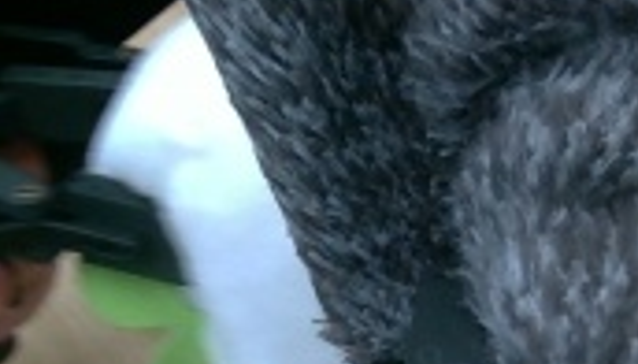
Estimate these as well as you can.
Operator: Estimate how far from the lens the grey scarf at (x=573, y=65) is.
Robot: 0.079 m.
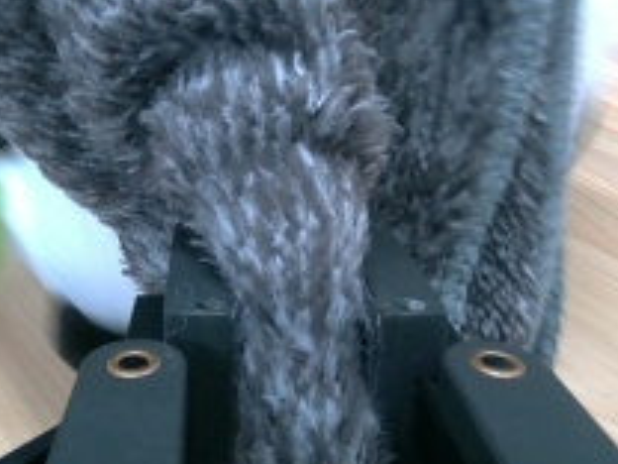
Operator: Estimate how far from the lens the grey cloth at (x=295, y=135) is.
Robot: 0.080 m.
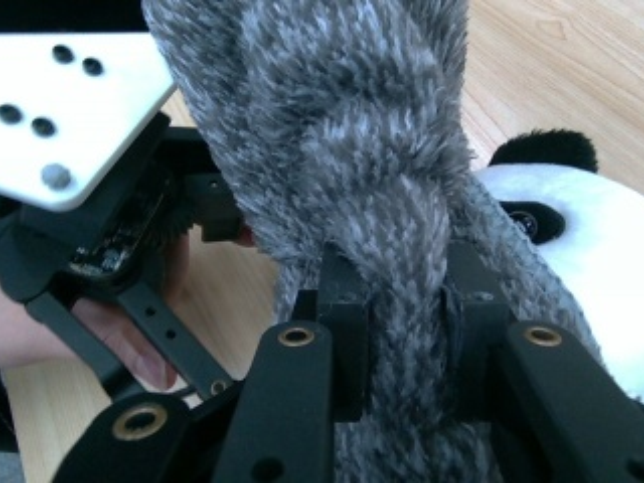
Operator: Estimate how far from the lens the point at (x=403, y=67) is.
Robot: 0.077 m.
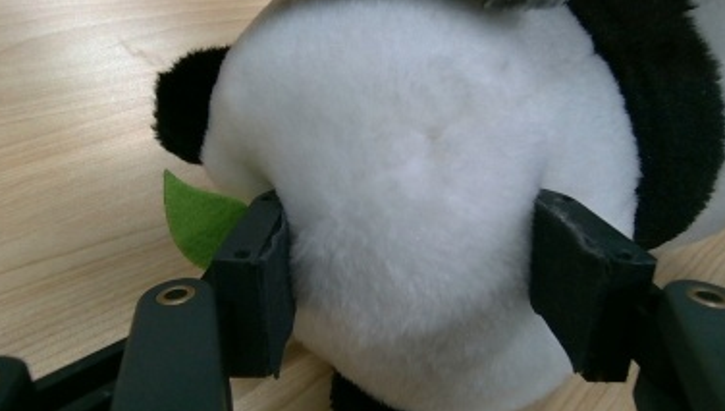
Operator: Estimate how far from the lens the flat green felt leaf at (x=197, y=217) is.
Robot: 0.100 m.
